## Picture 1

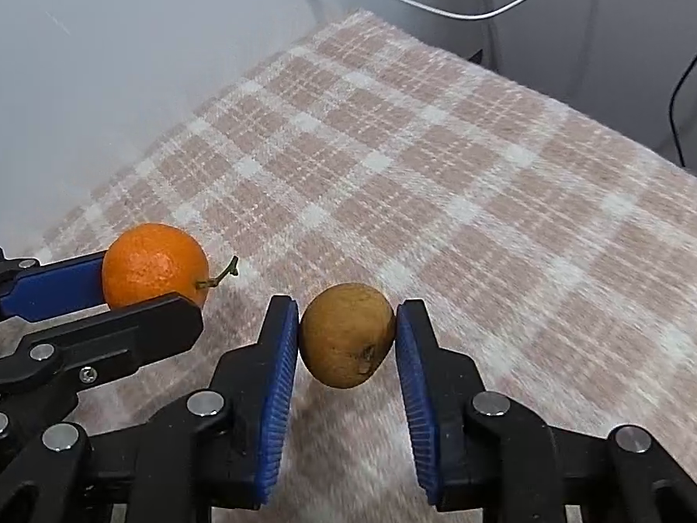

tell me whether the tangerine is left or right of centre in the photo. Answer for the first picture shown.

left

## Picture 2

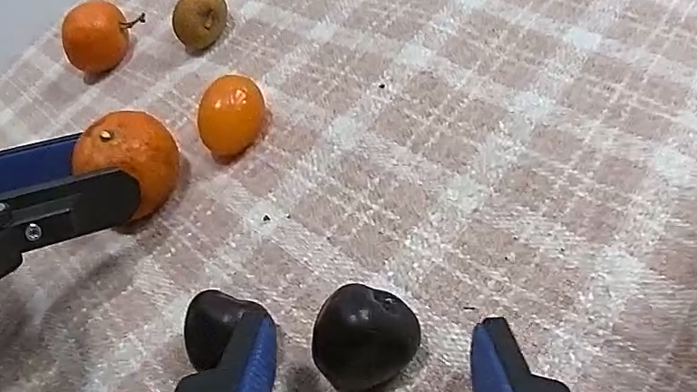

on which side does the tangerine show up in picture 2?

left

